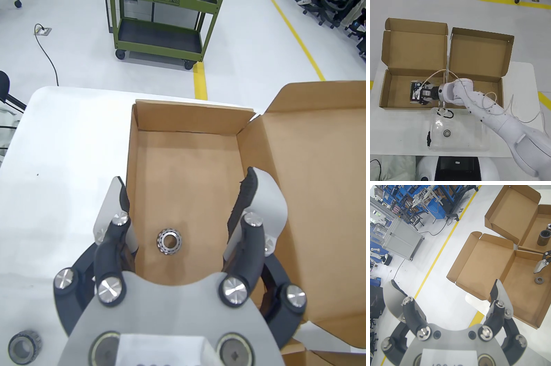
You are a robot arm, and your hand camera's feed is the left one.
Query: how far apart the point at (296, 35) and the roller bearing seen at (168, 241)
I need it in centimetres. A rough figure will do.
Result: 276 cm
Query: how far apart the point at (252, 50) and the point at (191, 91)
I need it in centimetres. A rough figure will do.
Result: 89 cm
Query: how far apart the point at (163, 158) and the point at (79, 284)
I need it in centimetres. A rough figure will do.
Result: 24 cm
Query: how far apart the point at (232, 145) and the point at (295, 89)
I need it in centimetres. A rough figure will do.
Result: 14 cm
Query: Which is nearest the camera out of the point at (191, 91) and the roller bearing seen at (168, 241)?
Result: the roller bearing seen at (168, 241)
